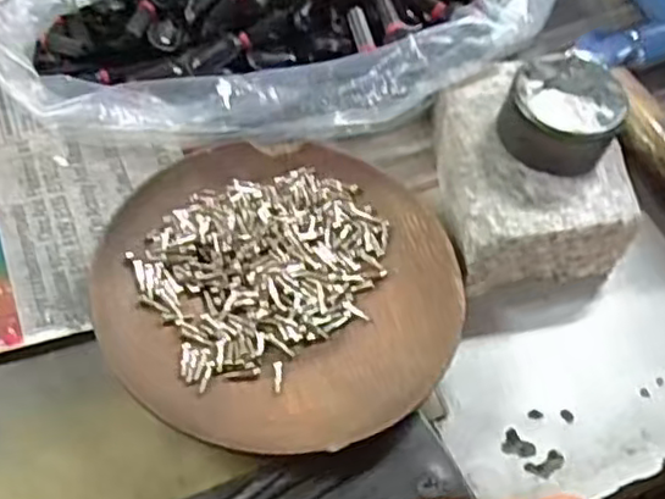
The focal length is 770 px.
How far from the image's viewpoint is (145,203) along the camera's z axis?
10.12 inches

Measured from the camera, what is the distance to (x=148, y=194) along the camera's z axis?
0.258 metres

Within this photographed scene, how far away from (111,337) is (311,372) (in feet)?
0.203

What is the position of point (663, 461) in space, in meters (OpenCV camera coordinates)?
(0.103, 0.067, 0.246)

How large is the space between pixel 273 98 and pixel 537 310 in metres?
0.120

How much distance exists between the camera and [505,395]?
251 mm

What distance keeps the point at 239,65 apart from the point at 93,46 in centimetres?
5.7

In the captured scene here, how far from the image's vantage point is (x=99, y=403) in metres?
0.229

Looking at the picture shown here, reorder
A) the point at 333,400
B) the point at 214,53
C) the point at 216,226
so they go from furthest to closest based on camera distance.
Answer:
the point at 214,53 → the point at 216,226 → the point at 333,400

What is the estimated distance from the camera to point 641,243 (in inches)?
11.53

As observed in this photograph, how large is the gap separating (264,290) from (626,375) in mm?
125

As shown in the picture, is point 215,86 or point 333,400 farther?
point 215,86

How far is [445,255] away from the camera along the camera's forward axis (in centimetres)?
25.6

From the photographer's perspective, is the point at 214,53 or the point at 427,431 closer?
the point at 427,431

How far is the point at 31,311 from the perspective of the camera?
240 mm

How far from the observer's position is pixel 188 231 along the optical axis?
25.3 cm

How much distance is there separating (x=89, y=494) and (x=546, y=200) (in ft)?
0.563

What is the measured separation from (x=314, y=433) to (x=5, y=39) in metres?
0.171

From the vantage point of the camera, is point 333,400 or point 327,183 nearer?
point 333,400

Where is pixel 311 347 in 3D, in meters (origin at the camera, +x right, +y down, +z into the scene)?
(-0.007, 0.031, 0.243)

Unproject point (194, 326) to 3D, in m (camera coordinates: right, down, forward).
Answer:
(-0.044, 0.024, 0.239)

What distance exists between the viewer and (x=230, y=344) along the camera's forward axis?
237mm

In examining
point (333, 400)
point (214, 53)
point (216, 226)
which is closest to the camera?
point (333, 400)
